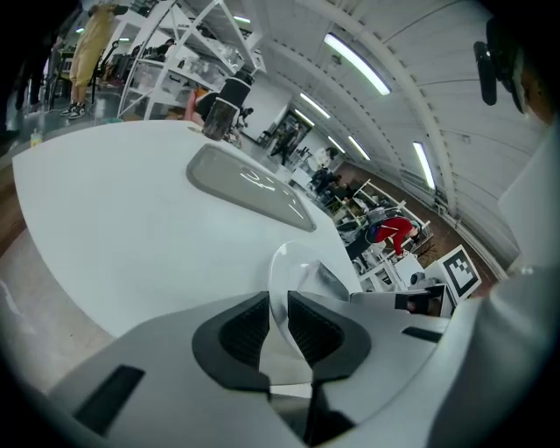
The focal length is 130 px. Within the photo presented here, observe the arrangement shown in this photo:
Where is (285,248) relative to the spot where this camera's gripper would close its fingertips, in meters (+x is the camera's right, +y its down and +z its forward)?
(0.000, -0.025, 0.048)

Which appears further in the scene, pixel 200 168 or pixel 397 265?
pixel 397 265

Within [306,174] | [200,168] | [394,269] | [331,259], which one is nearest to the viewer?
[200,168]

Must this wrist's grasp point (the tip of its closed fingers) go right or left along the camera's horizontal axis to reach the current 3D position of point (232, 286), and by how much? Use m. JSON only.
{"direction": "left", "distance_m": 0.060}

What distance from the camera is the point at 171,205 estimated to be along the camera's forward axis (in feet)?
0.495

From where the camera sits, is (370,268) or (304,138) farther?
(304,138)

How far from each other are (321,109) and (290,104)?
2.178 meters

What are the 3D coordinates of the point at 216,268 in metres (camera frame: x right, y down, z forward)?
(-0.071, 0.049, 0.140)

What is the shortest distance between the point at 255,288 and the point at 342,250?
0.400 meters

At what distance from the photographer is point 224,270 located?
0.470 ft

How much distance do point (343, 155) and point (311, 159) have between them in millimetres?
3184

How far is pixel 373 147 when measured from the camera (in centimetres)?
355.0

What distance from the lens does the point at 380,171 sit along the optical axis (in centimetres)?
425.1

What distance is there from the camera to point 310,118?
15.497 feet

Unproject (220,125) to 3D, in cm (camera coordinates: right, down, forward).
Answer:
(-20.4, -35.2, 38.2)

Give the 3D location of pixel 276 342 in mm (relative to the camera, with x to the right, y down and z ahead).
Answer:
(-3, 131, 119)

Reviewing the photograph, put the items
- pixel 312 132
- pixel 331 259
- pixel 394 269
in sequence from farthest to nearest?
pixel 312 132, pixel 394 269, pixel 331 259

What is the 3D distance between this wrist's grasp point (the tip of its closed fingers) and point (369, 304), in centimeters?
12.4

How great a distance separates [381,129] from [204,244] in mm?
4443

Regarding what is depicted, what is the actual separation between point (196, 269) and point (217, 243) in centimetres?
4.5

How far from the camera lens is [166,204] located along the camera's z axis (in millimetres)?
146

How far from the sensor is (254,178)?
1.227ft

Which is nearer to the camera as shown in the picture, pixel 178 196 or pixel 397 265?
pixel 178 196

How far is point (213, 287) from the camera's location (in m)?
0.122

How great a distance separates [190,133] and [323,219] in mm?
602

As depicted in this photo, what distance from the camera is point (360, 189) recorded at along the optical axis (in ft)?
14.284

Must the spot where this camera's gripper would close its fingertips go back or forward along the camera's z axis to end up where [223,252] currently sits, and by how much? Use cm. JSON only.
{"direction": "forward", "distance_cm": 5.0}
